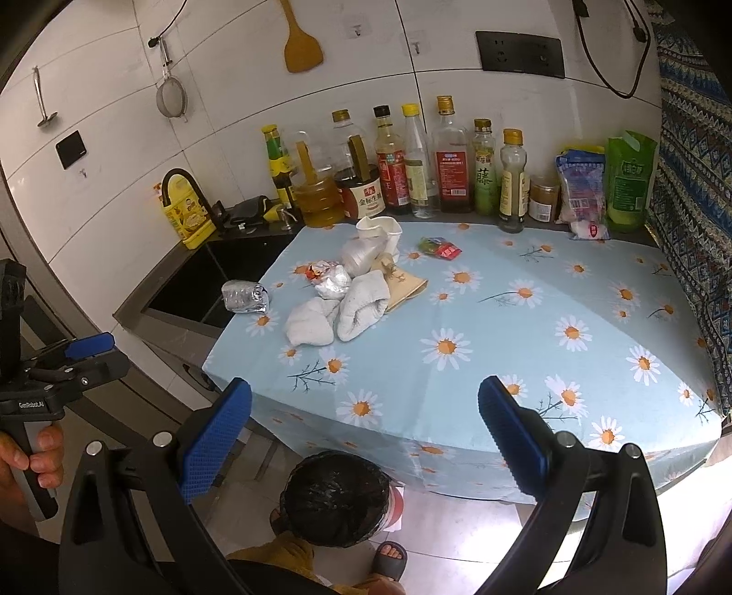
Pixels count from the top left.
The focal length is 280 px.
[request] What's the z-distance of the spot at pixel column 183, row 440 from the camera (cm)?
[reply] 6.6 cm
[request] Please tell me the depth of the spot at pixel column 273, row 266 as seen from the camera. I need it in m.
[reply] 0.580 m
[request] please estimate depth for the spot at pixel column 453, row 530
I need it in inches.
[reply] 30.1 in
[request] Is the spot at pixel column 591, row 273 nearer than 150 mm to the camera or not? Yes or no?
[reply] no
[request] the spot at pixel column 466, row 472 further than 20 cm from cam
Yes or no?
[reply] yes
